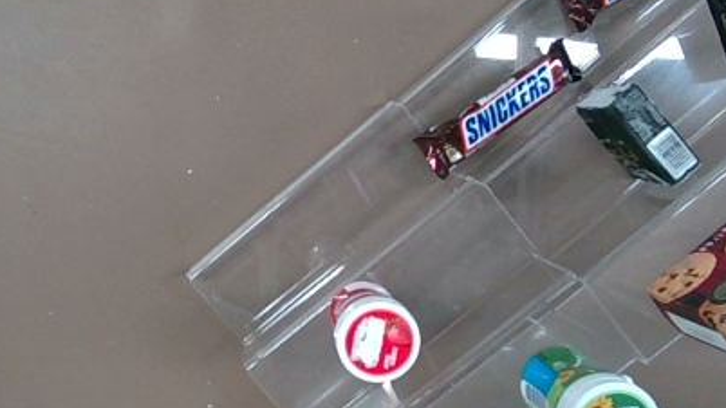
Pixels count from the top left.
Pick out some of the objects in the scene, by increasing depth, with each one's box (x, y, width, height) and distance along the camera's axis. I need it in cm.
- red labeled white container: [330, 282, 91, 101], 40.8 cm
- chocolate candy bar: [576, 85, 123, 101], 48.2 cm
- chocolate candy bar: [415, 40, 167, 139], 52.1 cm

